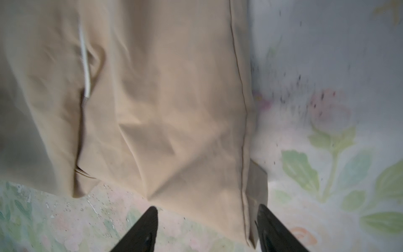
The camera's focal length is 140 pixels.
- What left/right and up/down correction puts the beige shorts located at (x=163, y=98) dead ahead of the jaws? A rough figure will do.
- 43 millimetres to the left, then 47 millimetres up.
